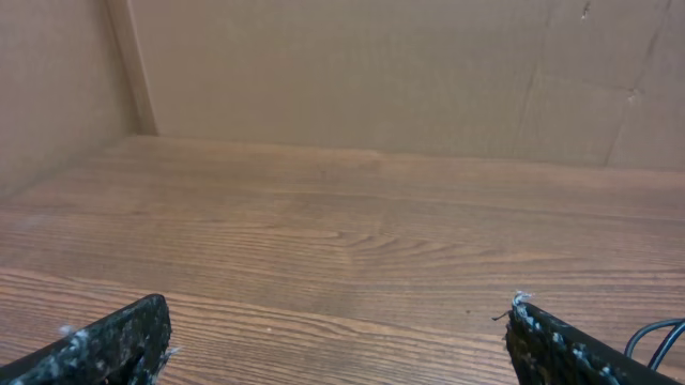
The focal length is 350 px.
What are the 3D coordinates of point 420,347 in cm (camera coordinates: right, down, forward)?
(6.1, 12.4, 27.8)

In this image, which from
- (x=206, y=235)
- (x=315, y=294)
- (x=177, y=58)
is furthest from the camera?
(x=177, y=58)

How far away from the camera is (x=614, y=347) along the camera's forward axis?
27.6cm

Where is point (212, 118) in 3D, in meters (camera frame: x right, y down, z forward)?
(-0.248, -0.142, 0.656)

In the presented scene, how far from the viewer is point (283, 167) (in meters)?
0.56

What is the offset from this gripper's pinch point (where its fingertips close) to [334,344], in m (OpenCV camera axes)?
(-0.006, 0.089, 0.186)

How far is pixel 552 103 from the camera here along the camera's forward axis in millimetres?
537

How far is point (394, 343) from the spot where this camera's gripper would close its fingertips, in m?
0.21

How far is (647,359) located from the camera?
0.874ft

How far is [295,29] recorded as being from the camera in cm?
55.4

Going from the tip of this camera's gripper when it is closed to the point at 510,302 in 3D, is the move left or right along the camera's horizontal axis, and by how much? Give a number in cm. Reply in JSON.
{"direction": "right", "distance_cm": 15.4}

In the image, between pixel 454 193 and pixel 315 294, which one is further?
pixel 454 193

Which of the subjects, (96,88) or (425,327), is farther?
(96,88)

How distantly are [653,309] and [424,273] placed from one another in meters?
0.20

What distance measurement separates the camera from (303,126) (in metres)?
0.63

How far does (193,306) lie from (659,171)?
27.06 inches

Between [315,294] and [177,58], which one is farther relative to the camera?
[177,58]

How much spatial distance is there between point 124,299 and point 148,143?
427 mm

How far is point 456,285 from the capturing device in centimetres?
33.6

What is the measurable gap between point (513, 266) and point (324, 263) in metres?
0.20

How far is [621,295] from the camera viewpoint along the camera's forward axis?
1.057 ft

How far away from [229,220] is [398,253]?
0.696 feet

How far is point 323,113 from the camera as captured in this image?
2.008ft

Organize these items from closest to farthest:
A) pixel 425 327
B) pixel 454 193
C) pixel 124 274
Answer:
pixel 425 327 → pixel 124 274 → pixel 454 193

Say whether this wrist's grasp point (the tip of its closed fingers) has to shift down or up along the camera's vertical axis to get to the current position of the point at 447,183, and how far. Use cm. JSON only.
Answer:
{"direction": "up", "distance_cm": 4.8}

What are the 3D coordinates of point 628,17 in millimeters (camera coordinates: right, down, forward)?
(389, -240, 470)

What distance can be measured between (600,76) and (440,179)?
0.28 metres
